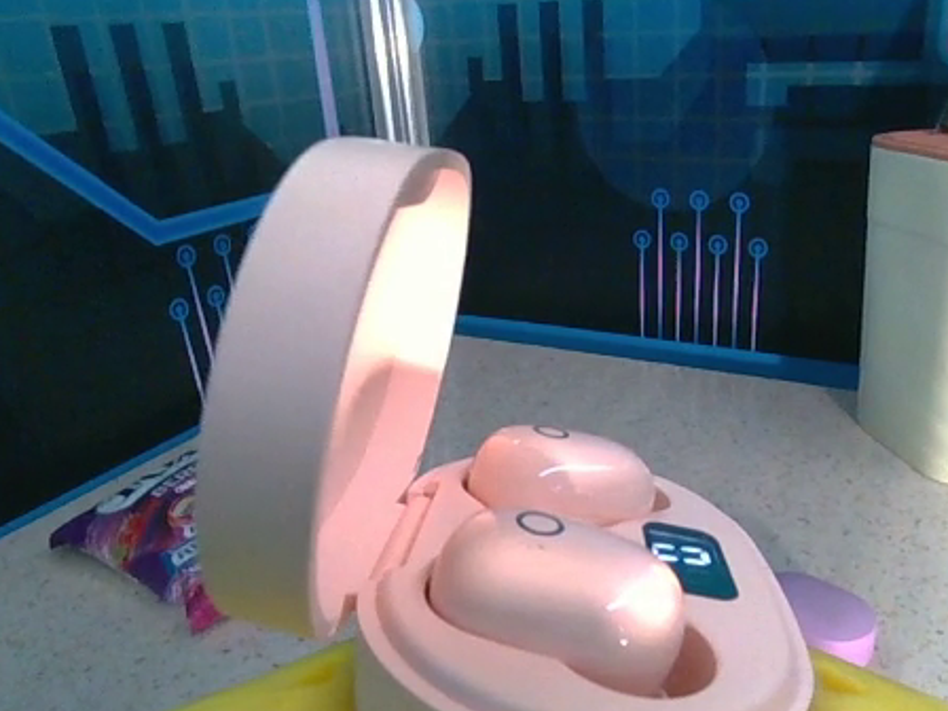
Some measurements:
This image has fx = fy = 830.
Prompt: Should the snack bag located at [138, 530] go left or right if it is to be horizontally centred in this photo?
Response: Right

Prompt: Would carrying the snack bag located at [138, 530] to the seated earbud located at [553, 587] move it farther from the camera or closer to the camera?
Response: Closer

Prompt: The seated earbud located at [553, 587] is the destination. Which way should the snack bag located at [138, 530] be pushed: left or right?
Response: Right

